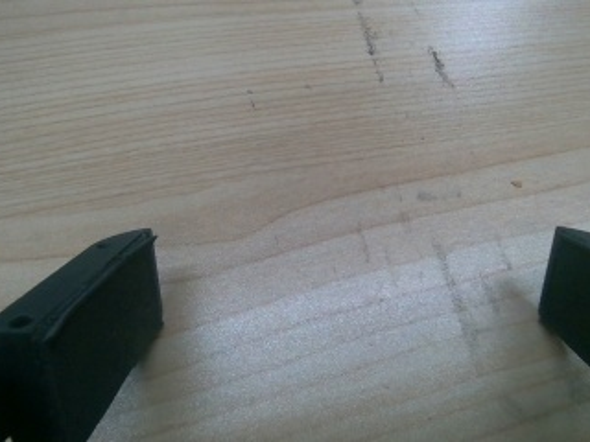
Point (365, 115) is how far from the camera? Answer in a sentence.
Point (365, 115) appears at a camera distance of 12.5cm.

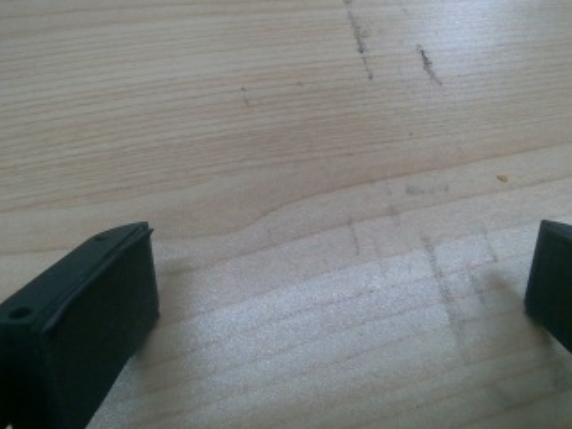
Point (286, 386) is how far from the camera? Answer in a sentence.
Point (286, 386) appears at a camera distance of 8.9cm.

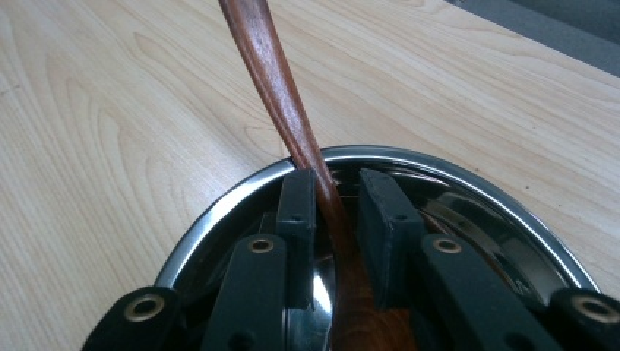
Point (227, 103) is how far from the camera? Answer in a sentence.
Point (227, 103) appears at a camera distance of 19.5cm.

